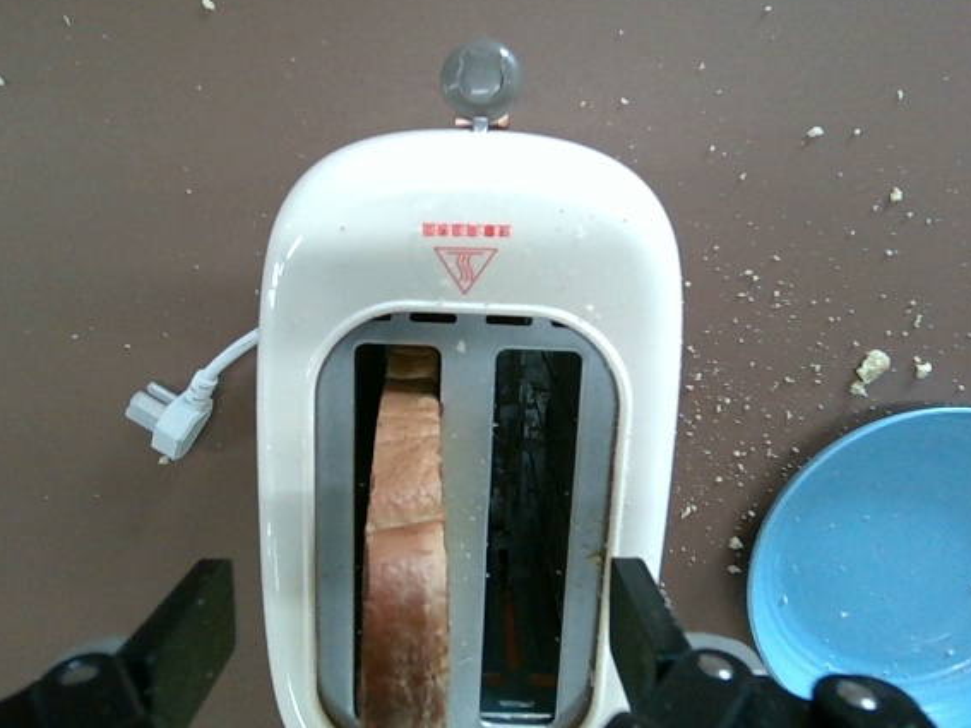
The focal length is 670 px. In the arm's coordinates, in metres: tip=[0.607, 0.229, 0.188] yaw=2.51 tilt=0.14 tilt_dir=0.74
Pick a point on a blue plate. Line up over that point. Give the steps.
Blue plate: at (879, 557)
Spot straight below the gripper: (422, 575)
Offset right in the picture ≈ 0.236 m
Offset up in the picture ≈ -0.118 m (measured in the arm's xy plane; from this camera angle, the point appears above the landing spot)
Picture right, in the arm's axes = (cos(yaw), sin(yaw)) = (cos(2.51), sin(2.51)) = (-0.807, 0.590)
Picture up, in the arm's axes = (-sin(yaw), cos(yaw)) = (-0.590, -0.807)
Move = offset right × picture right + offset up × picture up = 0.236 × (-0.807, 0.590) + (-0.118) × (-0.590, -0.807) = (-0.121, 0.234) m
Target = tip + move = (0.607, 0.229) + (-0.121, 0.234) = (0.486, 0.463) m
Length of the move = √((-0.121)² + 0.234²) = 0.263 m
Lined up before the move (within 0.02 m)? 0.263 ≥ 0.02, so no
